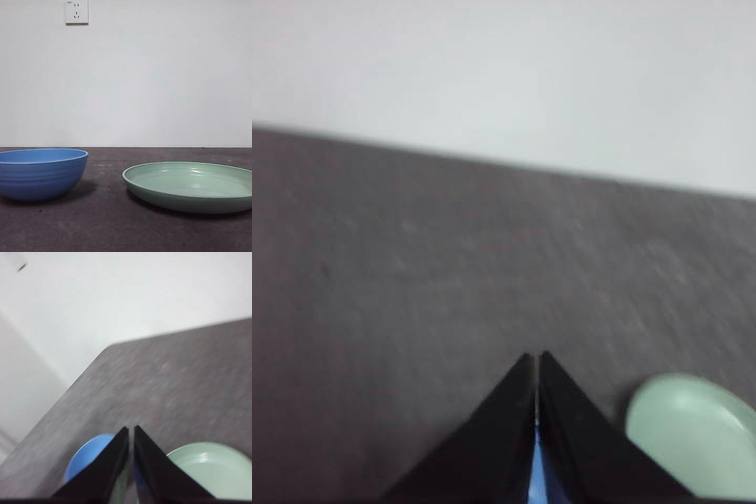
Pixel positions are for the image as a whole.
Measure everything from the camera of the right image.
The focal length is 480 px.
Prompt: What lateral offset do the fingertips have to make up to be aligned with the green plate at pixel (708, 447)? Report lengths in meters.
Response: Roughly 0.177 m to the right for the green plate at pixel (708, 447).

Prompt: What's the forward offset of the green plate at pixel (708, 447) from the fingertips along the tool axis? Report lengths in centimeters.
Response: Approx. 29.1 cm.

